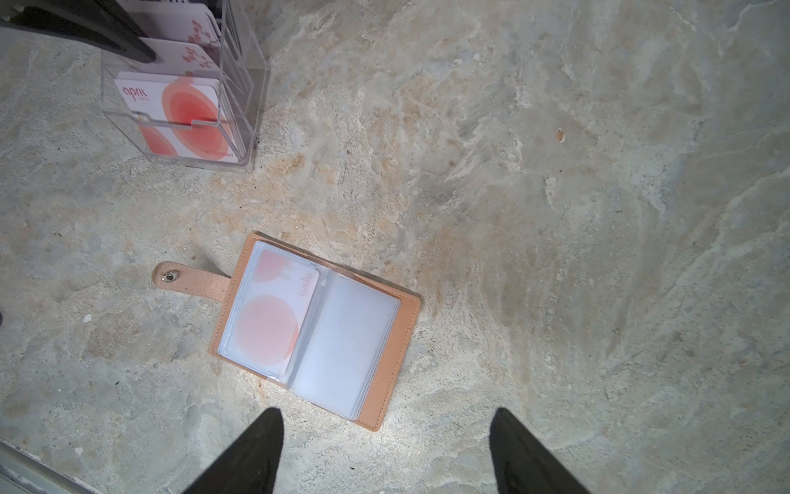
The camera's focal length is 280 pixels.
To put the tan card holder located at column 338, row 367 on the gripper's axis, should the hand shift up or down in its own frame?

down

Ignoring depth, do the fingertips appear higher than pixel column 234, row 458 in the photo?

Yes.

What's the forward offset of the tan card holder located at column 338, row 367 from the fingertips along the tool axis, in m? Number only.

0.11

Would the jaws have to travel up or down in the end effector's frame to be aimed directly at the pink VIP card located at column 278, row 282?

down

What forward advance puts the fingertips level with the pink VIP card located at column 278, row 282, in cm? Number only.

14

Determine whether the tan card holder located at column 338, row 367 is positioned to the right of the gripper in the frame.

No.

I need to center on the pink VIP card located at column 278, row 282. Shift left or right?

left

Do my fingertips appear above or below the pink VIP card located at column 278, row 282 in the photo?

Below.

